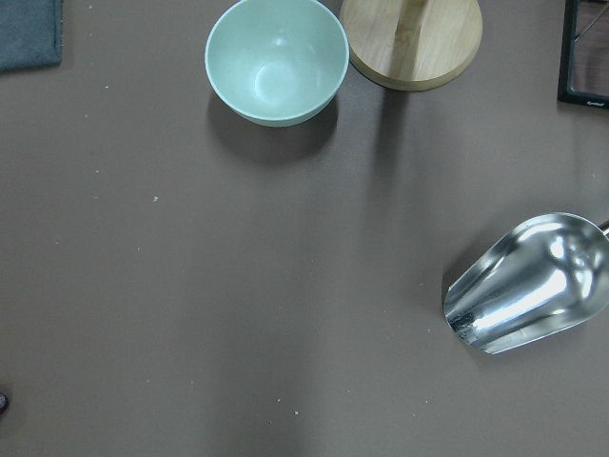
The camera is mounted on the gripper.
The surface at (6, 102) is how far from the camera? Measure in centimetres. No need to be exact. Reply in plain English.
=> About 47 cm from the camera.
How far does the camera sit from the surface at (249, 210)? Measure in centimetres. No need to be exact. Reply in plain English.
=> About 44 cm from the camera.
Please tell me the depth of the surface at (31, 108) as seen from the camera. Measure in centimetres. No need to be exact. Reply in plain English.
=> Estimated at 47 cm.
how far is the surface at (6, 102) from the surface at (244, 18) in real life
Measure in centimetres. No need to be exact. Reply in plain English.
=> approx 27 cm
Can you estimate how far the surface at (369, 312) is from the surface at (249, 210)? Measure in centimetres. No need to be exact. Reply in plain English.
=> Roughly 15 cm.
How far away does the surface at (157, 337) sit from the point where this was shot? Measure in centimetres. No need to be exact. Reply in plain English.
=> 42 cm, roughly.
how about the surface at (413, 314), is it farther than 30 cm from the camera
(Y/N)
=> Y
